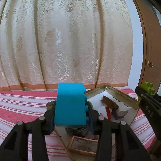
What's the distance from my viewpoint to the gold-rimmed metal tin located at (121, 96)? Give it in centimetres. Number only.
29.0

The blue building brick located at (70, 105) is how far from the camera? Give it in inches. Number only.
3.4

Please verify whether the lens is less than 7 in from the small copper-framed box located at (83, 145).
yep

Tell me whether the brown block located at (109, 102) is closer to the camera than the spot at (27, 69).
yep

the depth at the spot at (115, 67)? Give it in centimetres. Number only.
39.1

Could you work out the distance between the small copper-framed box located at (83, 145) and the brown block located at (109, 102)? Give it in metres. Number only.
0.168

